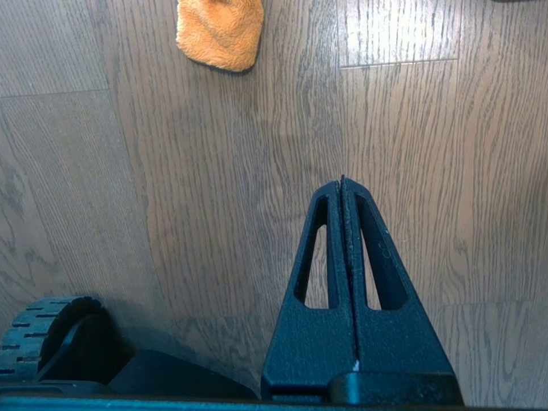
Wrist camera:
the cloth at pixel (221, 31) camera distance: 0.356 metres
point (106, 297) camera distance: 0.520 metres
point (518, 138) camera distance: 0.394 metres
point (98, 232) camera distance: 0.485 metres
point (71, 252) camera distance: 0.499 metres
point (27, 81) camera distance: 0.425 metres
